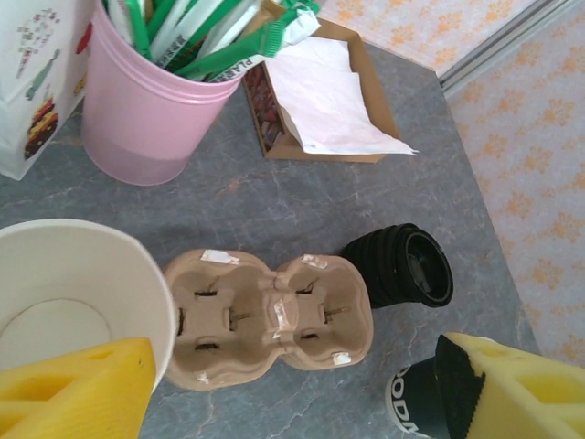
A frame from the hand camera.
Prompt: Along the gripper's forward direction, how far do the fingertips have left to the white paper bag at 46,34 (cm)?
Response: About 17.5 cm

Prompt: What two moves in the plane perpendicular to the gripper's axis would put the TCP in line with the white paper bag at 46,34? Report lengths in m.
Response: Left 0.153 m, up 0.080 m

